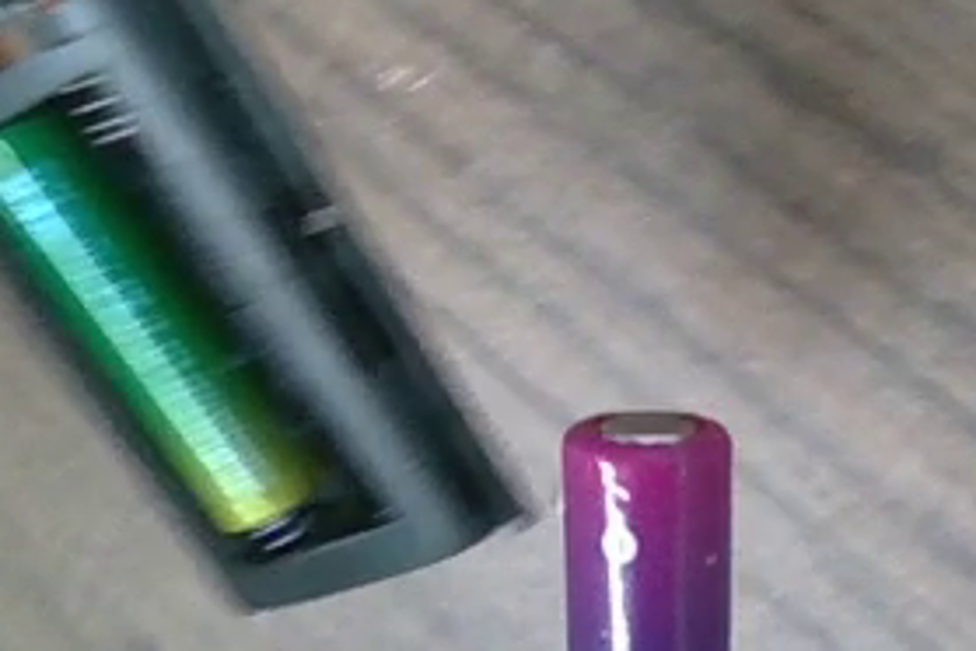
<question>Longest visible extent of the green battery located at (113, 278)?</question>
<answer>44 mm</answer>
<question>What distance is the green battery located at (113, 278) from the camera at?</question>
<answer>119 mm</answer>
